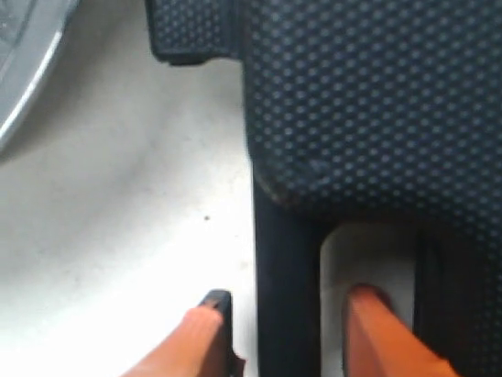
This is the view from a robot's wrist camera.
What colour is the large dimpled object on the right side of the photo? Black
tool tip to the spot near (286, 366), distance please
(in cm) 1.2 cm
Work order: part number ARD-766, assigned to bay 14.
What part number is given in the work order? ARD-766
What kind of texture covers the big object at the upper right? It is covered in a regular pattern of small dots or dimples.
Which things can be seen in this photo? A large black object, part of a round grey object, a pale surface and orange-tipped gripper fingers are in view.
